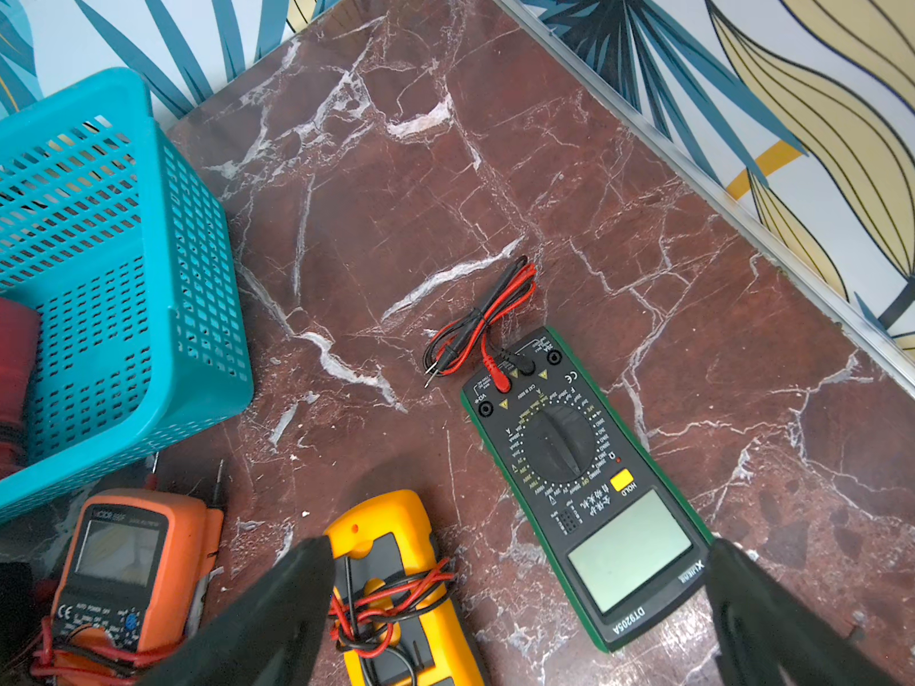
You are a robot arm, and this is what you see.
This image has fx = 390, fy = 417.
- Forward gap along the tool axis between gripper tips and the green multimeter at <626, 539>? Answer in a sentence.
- Along where the gripper points, the separation between its tips and the green multimeter at <626, 539> is 3.6 inches.
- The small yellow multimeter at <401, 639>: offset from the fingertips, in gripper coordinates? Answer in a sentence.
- The fingertips will meet the small yellow multimeter at <401, 639> after a gripper-frame move of 2.5 inches left, 6.0 inches down and 2.4 inches forward.
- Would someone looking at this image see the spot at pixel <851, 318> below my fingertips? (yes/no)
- No.
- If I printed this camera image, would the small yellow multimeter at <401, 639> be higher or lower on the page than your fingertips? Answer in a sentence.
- In the camera image, the small yellow multimeter at <401, 639> appears lower than the fingertips.
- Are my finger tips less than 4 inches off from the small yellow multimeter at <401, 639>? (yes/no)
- no
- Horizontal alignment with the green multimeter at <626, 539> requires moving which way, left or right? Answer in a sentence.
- To center on the green multimeter at <626, 539>, the arm must translate right.
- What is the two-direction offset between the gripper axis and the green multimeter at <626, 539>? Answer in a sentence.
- The in-plane displacement from the gripper axis to the green multimeter at <626, 539> amounts to 2.6 inches right and 4.3 inches down.
